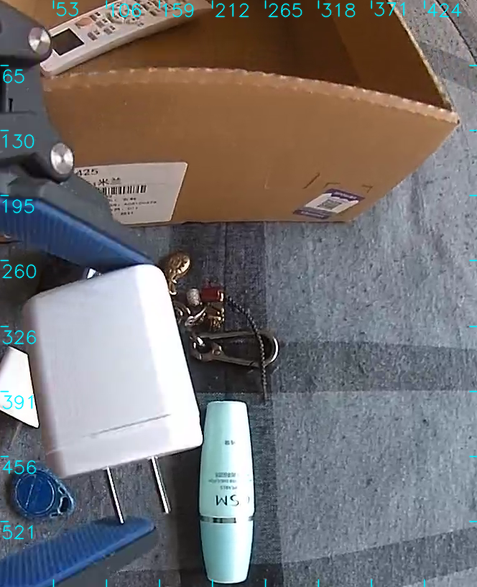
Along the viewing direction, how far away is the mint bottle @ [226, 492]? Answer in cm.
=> Around 18.5cm
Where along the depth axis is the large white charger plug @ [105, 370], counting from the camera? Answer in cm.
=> Around 10.4cm
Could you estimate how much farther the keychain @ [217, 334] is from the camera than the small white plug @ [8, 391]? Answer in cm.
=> Around 5.1cm
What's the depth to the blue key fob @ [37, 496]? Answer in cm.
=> Around 18.0cm
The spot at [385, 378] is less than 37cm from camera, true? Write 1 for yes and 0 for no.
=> 1
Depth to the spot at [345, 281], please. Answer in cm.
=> Around 25.8cm
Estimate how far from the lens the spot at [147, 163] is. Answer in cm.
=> Around 18.3cm
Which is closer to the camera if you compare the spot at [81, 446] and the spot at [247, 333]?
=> The spot at [81, 446]
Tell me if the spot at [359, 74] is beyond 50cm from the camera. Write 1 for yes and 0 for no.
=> 0
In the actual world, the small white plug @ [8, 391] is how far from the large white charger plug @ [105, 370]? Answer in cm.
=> Around 10.8cm
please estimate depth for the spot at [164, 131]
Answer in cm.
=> Around 16.4cm
